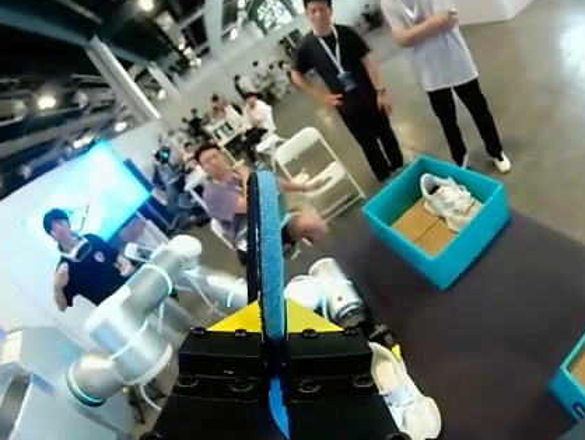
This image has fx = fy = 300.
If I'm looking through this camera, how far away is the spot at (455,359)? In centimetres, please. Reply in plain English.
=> Seen from the camera, the spot at (455,359) lies at a depth of 55.5 centimetres.
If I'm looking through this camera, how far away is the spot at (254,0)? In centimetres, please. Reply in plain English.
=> Seen from the camera, the spot at (254,0) lies at a depth of 537.5 centimetres.
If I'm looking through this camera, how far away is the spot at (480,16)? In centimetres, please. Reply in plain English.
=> Seen from the camera, the spot at (480,16) lies at a depth of 367.4 centimetres.
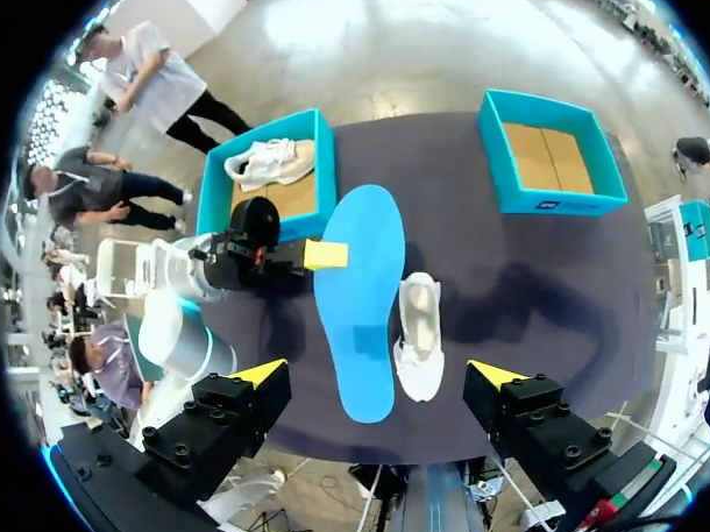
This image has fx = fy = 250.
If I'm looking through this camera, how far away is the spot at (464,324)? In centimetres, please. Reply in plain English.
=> Seen from the camera, the spot at (464,324) lies at a depth of 51.4 centimetres.
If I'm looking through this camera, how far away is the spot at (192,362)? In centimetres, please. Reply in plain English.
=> Seen from the camera, the spot at (192,362) lies at a depth of 28.5 centimetres.
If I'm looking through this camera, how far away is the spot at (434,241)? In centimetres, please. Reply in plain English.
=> Seen from the camera, the spot at (434,241) lies at a depth of 55.2 centimetres.
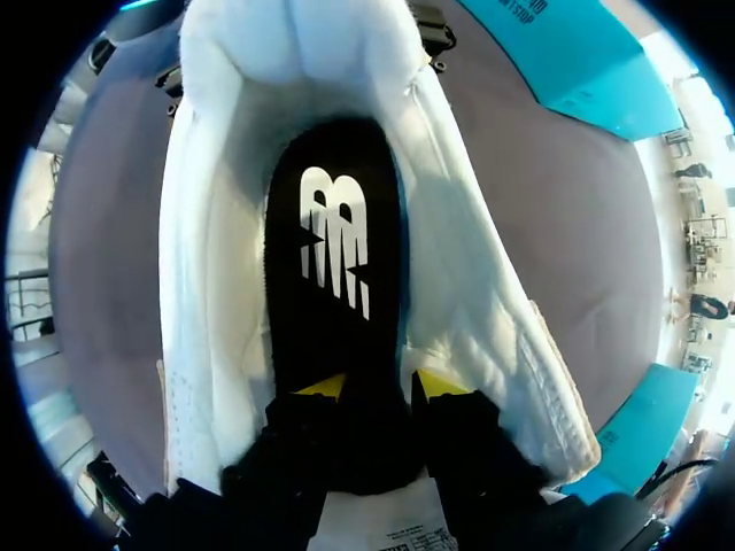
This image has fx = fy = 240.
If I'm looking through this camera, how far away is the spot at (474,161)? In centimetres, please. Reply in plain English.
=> Seen from the camera, the spot at (474,161) lies at a depth of 13.5 centimetres.
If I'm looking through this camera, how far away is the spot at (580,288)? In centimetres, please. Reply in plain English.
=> Seen from the camera, the spot at (580,288) lies at a depth of 15.7 centimetres.
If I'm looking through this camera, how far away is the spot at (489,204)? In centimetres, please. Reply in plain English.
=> Seen from the camera, the spot at (489,204) lies at a depth of 13.8 centimetres.
